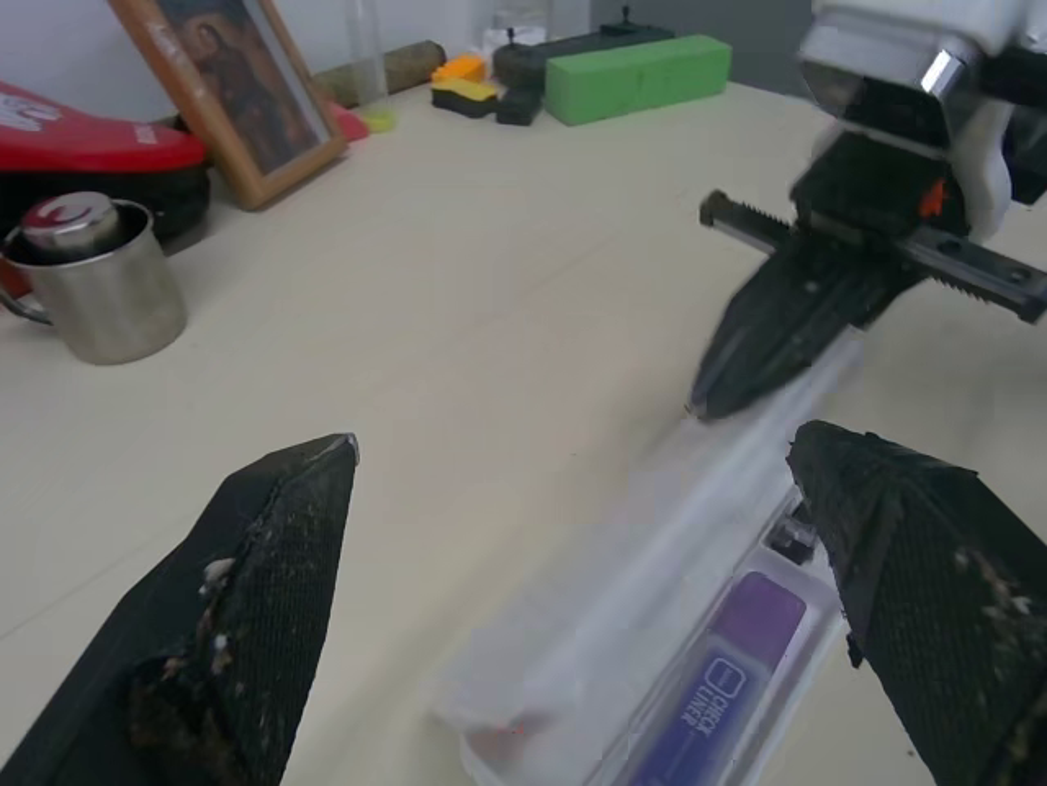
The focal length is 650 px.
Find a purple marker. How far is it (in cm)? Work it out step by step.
Position in the image: (743, 645)
Edges: (693, 677), (754, 708)
Size in the image = √((754 − 693)² + (708 − 677)²) = 68 px
True size ≈ 2.3 cm
Distance from the camera = focal length × true size ÷ size in the image = 650 × 2.3 ÷ 68 = 22.0 cm
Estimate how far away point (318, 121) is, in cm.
57.6
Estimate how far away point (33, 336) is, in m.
0.414
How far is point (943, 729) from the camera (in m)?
0.068
